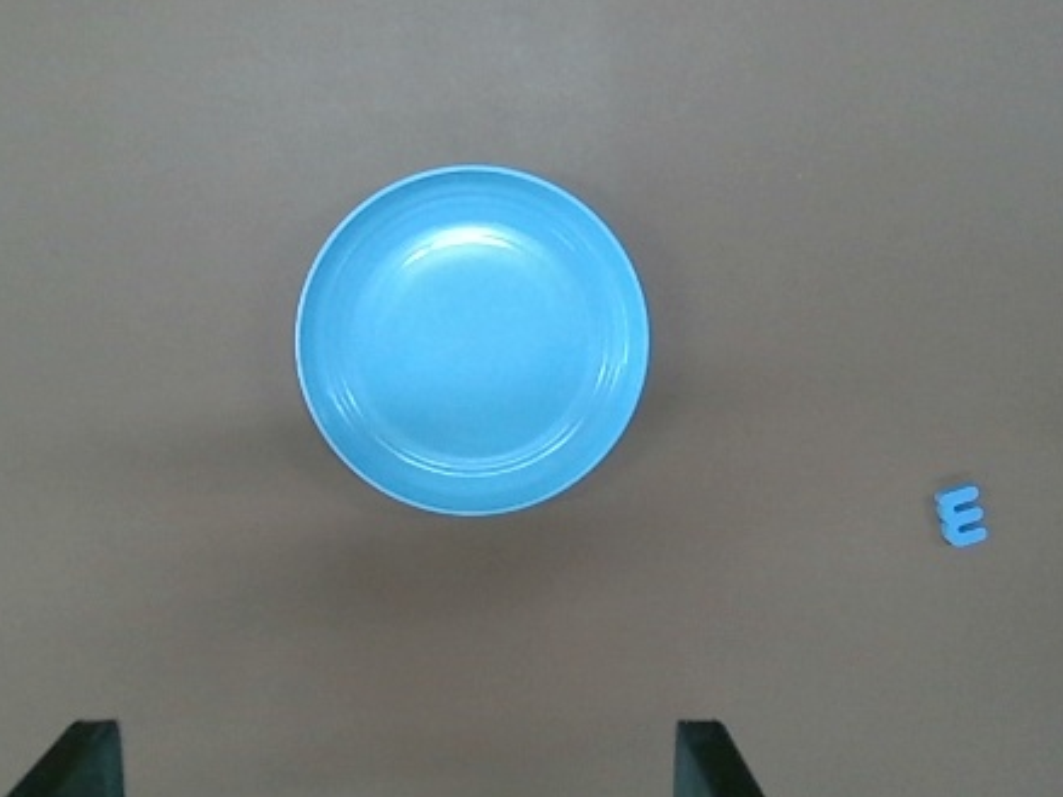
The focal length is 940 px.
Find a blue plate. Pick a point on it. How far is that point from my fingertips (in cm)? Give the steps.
Where the fingertips would meet: pixel (401, 741), depth ≈ 16.4 cm
Blue plate: pixel (470, 316), depth ≈ 54.3 cm
Ahead = object depth - fingertip depth = 54.3 - 16.4 = 37.9 cm
Right of the fingertips ≈ 1.6 cm
Down from the fingertips ≈ -10.3 cm
Straight-line distance = √(ahead² + right² + down²) = √(37.9² + 1.6² + (-10.3)²) = 39.3 cm
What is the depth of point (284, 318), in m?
0.545
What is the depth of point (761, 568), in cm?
57.5
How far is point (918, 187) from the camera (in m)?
0.540
